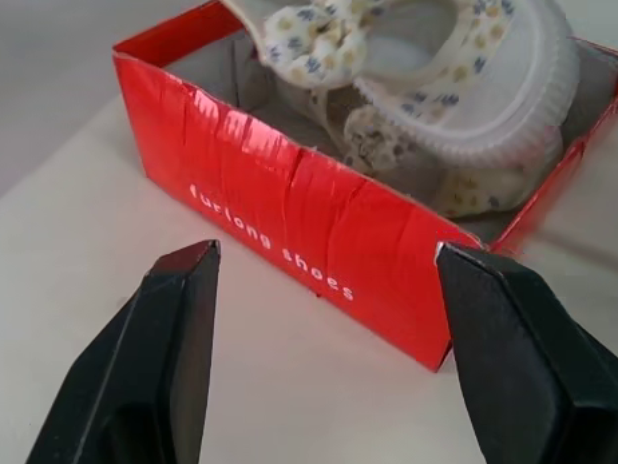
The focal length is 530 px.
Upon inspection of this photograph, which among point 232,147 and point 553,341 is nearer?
point 553,341

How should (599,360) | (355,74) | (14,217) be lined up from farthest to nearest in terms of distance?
(14,217) → (355,74) → (599,360)

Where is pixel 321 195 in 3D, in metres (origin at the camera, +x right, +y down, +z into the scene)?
(0.005, -0.013, 0.197)

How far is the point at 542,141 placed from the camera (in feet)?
0.683

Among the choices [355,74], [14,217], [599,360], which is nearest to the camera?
[599,360]

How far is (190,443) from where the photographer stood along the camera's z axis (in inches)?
2.82

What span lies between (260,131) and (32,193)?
149 mm

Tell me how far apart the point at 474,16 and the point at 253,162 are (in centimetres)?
10.3

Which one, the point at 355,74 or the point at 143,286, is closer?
the point at 143,286

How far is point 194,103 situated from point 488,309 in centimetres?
17.0

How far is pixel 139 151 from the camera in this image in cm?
27.1

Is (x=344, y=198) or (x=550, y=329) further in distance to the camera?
(x=344, y=198)

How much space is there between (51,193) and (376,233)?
183 millimetres

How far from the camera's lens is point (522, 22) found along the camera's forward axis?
20.0cm

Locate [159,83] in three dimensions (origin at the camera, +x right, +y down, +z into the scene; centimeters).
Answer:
(-6.5, -6.5, 22.6)

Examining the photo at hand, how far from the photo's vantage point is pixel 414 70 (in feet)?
0.700

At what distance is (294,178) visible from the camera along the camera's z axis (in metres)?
0.201

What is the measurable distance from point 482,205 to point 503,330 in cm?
17.8

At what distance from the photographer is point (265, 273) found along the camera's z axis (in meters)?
0.237

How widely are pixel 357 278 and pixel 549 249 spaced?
10.0 cm

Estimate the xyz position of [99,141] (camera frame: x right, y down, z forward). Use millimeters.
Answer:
(-122, -53, 302)

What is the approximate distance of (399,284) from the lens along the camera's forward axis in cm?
19.4

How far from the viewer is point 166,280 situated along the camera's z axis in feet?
0.251
